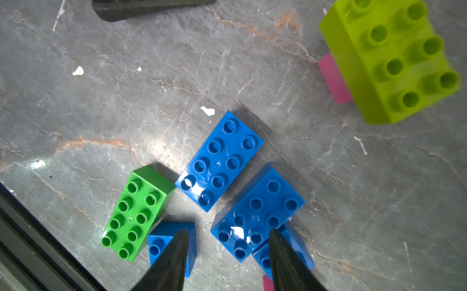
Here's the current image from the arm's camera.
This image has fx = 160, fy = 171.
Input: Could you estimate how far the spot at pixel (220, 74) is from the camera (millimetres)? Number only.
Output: 126
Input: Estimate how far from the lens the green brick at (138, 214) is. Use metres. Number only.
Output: 0.122
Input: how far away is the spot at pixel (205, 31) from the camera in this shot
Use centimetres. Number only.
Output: 12.4
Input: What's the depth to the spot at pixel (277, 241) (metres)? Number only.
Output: 0.086
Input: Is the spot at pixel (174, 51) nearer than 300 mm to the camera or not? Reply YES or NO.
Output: YES
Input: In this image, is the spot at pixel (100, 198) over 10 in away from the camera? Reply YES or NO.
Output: NO
